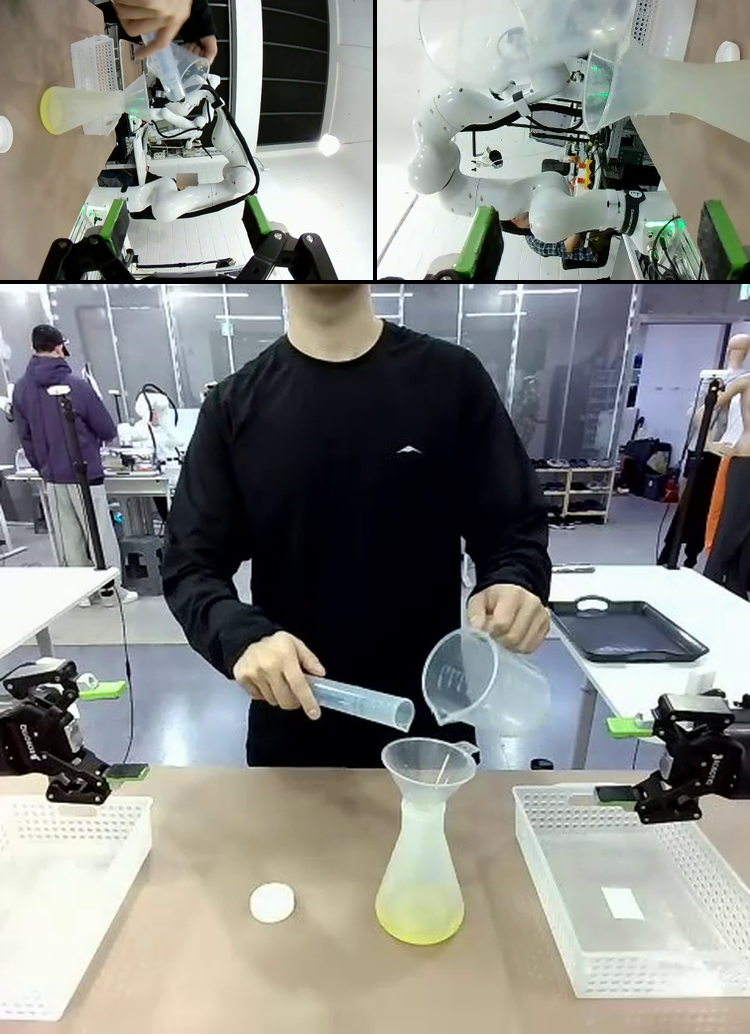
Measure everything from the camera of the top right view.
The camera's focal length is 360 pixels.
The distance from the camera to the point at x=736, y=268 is 9.3cm.
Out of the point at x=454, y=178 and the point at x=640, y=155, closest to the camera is the point at x=454, y=178.
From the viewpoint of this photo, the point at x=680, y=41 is 64.6cm away.
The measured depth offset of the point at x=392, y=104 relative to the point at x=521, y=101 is 376.3cm.
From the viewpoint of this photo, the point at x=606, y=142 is 214.0cm away.
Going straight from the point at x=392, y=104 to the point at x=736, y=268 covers 516.2cm.
